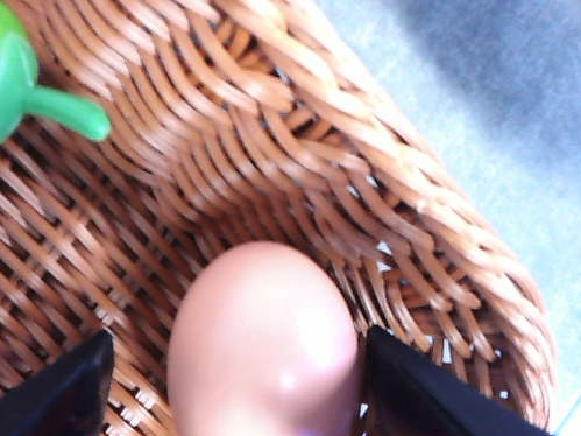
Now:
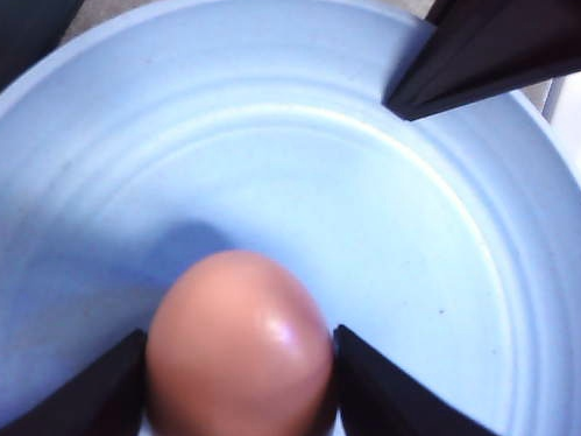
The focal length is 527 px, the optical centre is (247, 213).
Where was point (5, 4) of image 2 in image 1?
out of view
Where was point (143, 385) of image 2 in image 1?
on the gripper
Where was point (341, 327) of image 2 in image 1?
on the gripper
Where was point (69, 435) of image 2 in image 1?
on the gripper
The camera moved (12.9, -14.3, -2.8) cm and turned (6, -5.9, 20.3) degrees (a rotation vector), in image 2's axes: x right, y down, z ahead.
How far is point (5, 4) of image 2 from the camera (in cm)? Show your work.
In image 1: out of view, so can't triangulate
Depth by eye ≈ 21.9 cm
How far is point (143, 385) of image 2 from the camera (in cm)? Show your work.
In image 1: it moves with the camera, so can't triangulate
Depth by eye ≈ 11.4 cm
